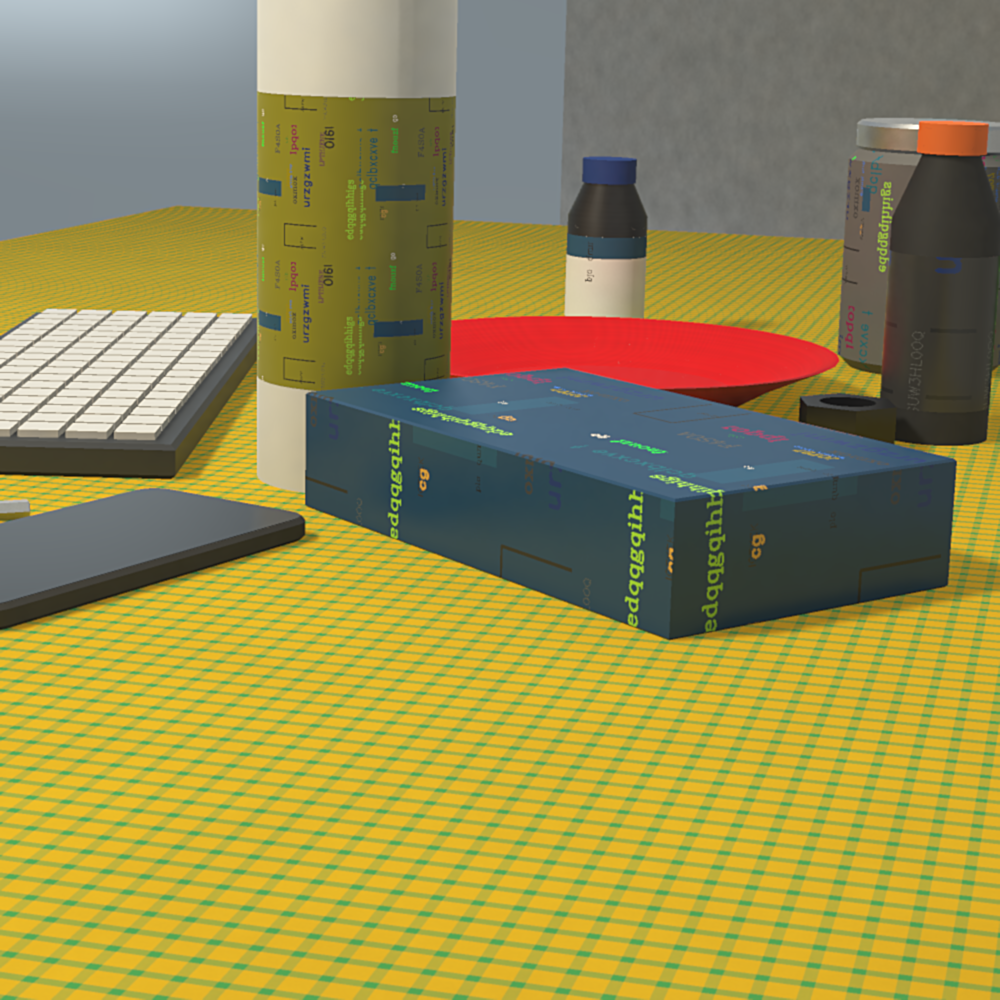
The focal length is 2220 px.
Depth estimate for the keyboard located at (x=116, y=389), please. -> Around 0.96 m.
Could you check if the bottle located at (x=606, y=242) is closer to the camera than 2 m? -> Yep.
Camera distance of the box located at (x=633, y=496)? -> Around 0.67 m.
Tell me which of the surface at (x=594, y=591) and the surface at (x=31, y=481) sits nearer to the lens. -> The surface at (x=594, y=591).
